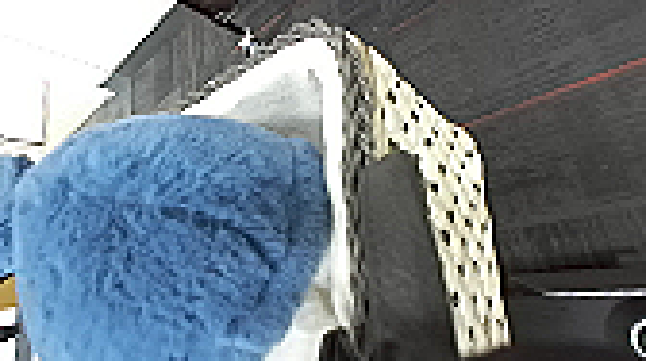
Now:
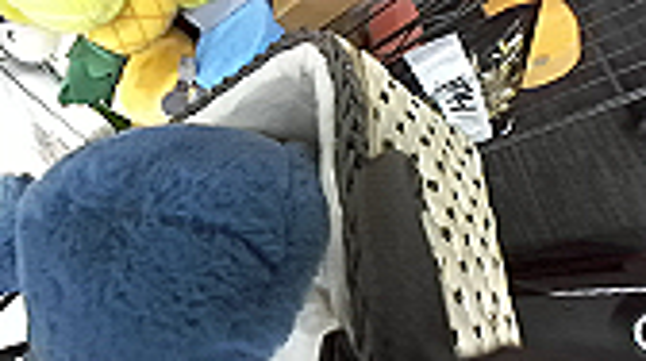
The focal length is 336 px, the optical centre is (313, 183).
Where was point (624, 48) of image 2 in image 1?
out of view
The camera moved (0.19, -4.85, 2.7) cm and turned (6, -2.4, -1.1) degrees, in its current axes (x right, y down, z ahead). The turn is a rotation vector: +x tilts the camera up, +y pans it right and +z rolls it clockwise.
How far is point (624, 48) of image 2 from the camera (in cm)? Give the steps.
Same point in image 1: out of view, so can't triangulate
Depth by eye ≈ 61.6 cm
